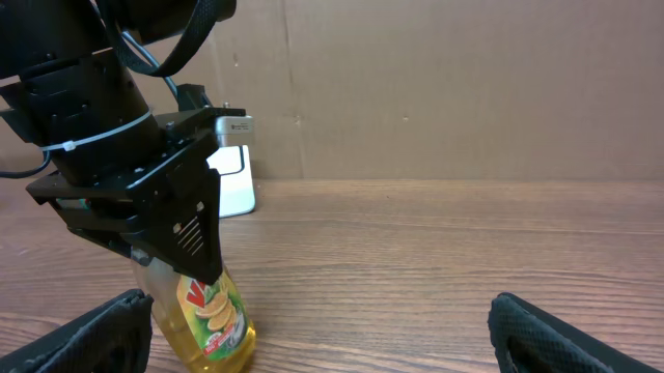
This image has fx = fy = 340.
<question>Let me know the depth of the point at (281, 42). No need to be exact. Don't use digits.</question>
<answer>Five hundred sixty-five millimetres</answer>
<question>what depth is the point at (272, 325) at
No need to be exact. Don't use digits.</question>
<answer>Three hundred thirty-two millimetres</answer>
<question>The point at (228, 65) is how far from the point at (376, 151)? No need to be exact. Don't use digits.</question>
<answer>Three hundred six millimetres</answer>
<question>Along the viewing direction, how far away is the point at (321, 207)? No need to be exact. Don't use digits.</question>
<answer>Five hundred fifty millimetres</answer>
